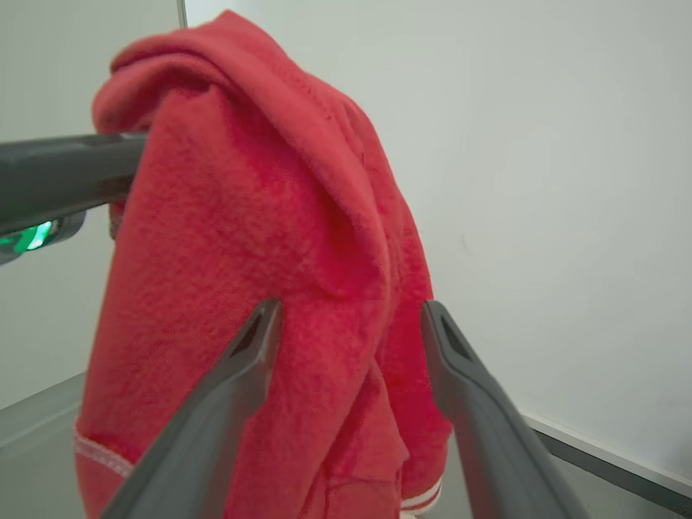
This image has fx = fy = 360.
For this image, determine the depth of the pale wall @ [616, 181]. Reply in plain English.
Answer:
The pale wall @ [616, 181] sits about 0.458 m away.
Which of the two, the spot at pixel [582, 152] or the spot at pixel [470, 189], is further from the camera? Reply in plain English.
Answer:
I'd go with the spot at pixel [470, 189].
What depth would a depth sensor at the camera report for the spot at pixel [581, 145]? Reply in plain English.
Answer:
About 0.474 m from the camera.
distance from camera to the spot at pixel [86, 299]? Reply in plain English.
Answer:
Depth: 0.656 m.
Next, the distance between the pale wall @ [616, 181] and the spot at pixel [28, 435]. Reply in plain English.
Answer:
They're about 1.098 m apart.
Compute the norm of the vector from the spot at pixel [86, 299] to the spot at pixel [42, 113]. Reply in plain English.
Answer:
Looks like 0.333 m.
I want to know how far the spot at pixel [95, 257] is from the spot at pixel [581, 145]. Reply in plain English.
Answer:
It's about 0.812 m.
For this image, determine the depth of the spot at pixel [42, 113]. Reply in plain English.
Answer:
Approximately 0.612 m.
